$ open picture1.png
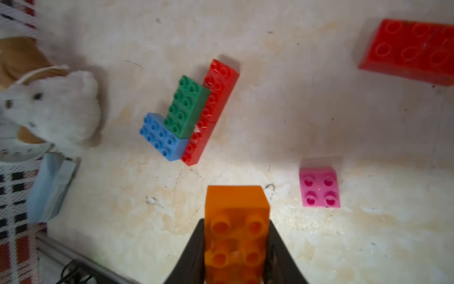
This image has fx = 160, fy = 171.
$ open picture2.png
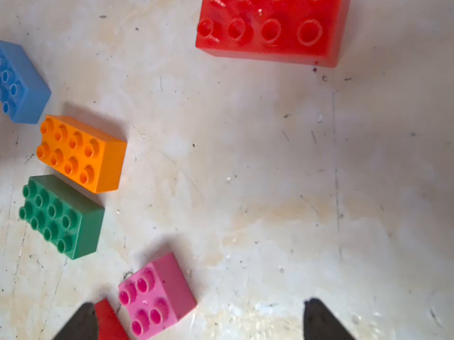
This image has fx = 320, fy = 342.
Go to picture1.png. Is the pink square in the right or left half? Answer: Right.
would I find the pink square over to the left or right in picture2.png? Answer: Left.
